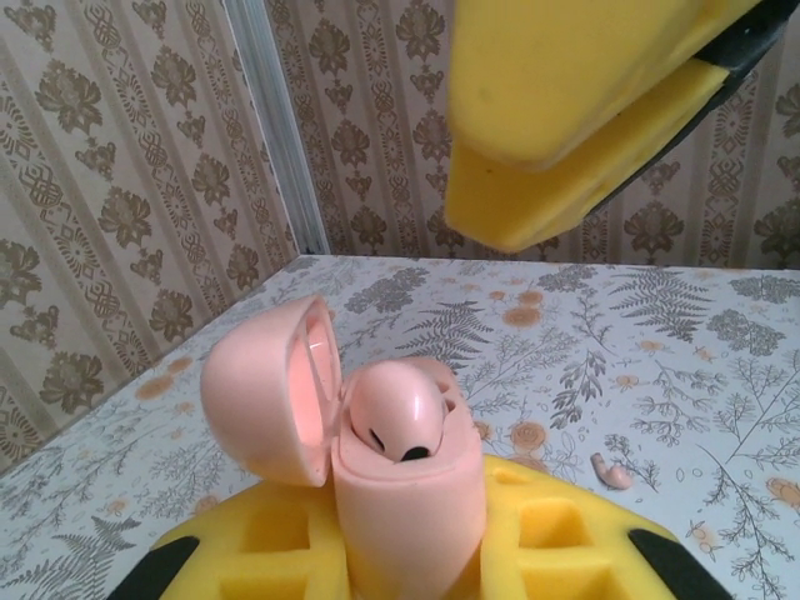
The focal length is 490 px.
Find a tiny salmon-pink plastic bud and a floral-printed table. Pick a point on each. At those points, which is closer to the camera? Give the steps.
Tiny salmon-pink plastic bud: at (398, 419), depth ≈ 6.1 cm
Floral-printed table: at (700, 376), depth ≈ 40.2 cm
Compare the depths: 6.1 < 40.2
Answer: tiny salmon-pink plastic bud
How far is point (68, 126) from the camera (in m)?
0.512
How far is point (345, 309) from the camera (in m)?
0.618
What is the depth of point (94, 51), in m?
0.531
